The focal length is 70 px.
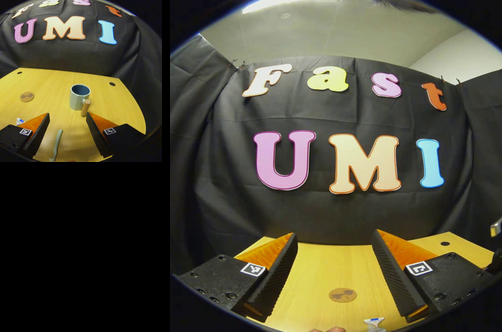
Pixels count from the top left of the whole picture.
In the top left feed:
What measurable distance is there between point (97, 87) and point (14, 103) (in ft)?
1.72

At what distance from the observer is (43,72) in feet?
1.93

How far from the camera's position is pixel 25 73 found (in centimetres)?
52.9

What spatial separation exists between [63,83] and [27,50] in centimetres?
50.5

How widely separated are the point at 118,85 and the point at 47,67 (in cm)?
69.4

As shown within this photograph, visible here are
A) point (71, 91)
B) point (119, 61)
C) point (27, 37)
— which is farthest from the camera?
point (119, 61)

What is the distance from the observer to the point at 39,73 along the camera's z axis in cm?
54.5

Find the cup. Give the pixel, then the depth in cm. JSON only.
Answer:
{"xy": [79, 96], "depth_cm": 24.5}

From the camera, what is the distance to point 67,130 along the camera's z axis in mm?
194

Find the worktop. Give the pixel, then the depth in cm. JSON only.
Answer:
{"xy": [50, 89], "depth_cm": 38.8}

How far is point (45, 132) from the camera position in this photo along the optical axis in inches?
6.54

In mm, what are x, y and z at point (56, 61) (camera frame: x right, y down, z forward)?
(-219, -211, 611)

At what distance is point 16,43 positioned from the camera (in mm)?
375

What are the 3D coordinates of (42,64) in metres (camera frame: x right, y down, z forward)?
(-0.363, -0.192, 0.608)

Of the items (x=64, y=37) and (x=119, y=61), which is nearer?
(x=64, y=37)

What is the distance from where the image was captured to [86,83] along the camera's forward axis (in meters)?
0.52

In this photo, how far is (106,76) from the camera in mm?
711

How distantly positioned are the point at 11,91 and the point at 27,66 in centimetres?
39.5

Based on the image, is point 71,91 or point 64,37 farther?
point 64,37
